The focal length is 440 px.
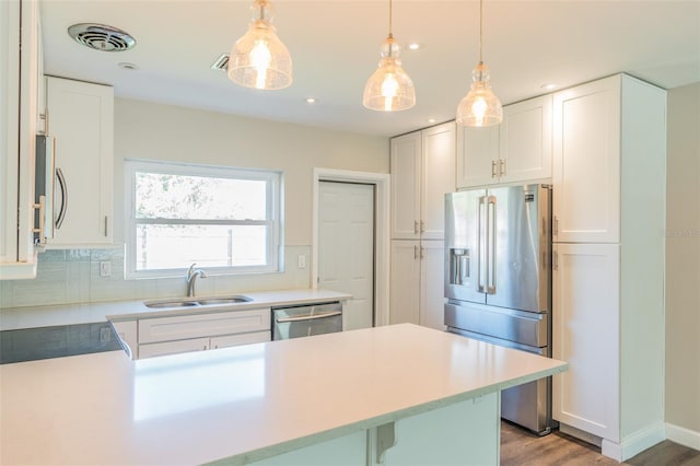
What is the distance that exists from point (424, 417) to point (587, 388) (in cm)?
185

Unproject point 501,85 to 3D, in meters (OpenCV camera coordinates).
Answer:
(1.00, -0.97, 2.92)

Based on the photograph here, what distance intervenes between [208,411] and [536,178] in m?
2.76

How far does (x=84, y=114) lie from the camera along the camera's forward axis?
285cm

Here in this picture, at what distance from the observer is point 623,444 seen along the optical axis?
8.89 ft

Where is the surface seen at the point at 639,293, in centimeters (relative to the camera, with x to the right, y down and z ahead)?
(184, 39, 282)

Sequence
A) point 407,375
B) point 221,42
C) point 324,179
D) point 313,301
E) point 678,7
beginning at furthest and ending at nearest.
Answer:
1. point 324,179
2. point 313,301
3. point 221,42
4. point 678,7
5. point 407,375

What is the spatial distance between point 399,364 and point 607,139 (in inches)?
82.8

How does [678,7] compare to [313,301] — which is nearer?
[678,7]

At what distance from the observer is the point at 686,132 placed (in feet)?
9.62

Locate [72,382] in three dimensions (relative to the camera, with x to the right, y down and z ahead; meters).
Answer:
(-0.88, 0.47, 1.41)

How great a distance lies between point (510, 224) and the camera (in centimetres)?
312

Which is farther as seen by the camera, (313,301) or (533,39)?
(313,301)

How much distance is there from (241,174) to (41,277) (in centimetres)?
165

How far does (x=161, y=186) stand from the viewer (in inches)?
139

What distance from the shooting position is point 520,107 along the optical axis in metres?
3.25

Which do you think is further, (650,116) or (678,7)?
(650,116)

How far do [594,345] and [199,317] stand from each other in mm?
2579

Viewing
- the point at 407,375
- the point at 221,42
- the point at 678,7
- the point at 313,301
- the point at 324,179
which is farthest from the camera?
the point at 324,179

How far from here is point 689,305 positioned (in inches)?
115

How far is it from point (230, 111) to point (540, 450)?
3332 millimetres

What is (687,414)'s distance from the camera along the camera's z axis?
2930mm

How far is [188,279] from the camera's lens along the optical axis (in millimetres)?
3461
